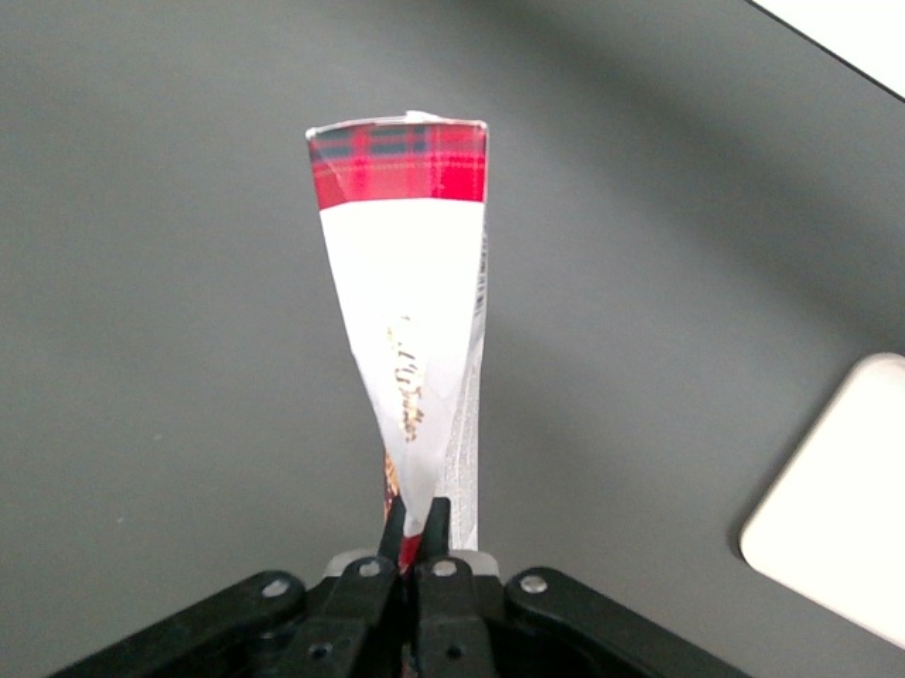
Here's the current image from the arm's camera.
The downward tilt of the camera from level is 80 deg.
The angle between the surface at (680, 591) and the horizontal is 0 deg.
